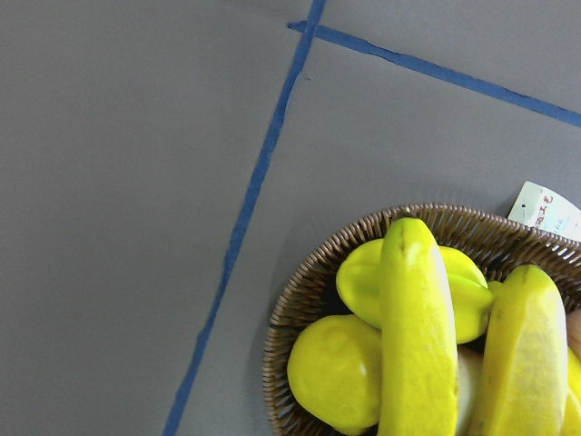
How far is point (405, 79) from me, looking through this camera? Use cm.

About 32.8cm from the camera.

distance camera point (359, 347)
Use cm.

I'd estimate 26.0cm.

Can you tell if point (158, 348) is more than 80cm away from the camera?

No.

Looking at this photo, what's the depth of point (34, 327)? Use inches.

Roughly 13.0in from the viewpoint.

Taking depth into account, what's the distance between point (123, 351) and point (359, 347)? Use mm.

191mm or so.

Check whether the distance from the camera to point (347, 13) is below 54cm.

Yes.

